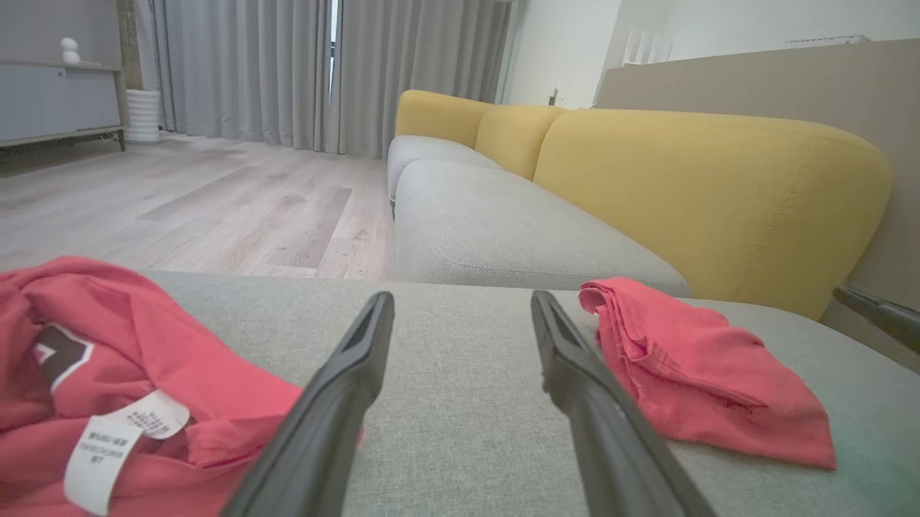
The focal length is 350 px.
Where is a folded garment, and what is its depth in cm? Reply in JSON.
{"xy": [689, 374], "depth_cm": 23.6}
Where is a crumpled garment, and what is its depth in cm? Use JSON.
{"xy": [143, 374], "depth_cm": 17.4}
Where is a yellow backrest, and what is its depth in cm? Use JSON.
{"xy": [704, 179], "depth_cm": 76.2}
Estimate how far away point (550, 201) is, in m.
1.079
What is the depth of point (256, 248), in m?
1.241
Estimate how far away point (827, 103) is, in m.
0.788
